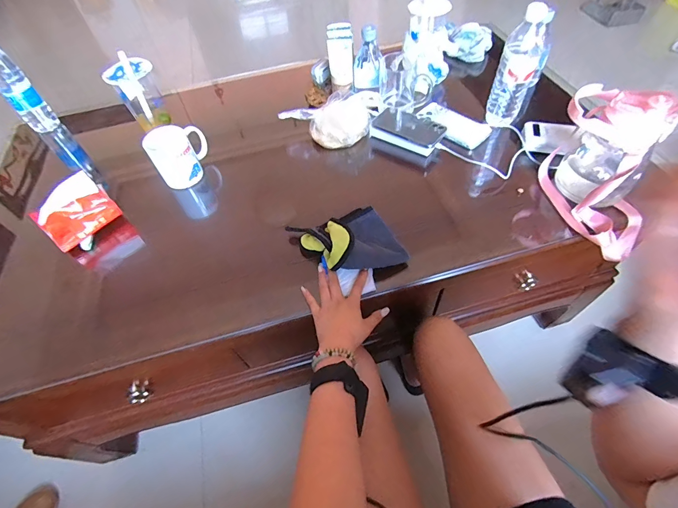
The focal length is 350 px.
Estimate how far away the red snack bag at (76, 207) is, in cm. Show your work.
Opposite edges: (101, 187), (51, 240)
Real size ≈ 13.3 cm
Size in the image = √((101 - 51)² + (240 - 187)²) = 73 px
Depth = focal length × real size / size in the image = 350 × 13.3 / 73 = 63.8 cm
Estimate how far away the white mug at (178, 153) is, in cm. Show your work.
Opposite edges: (141, 144), (207, 144)
Real size ≈ 13.6 cm
Size in the image = 207 - 141 = 66 px
Depth = focal length × real size / size in the image = 350 × 13.6 / 66 = 72.1 cm
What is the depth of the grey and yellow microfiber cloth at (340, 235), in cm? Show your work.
Opposite edges: (285, 228), (409, 258)
Real size ≈ 21.6 cm
Size in the image = √((409 - 285)² + (258 - 228)²) = 128 px
Depth = focal length × real size / size in the image = 350 × 21.6 / 128 = 59.1 cm
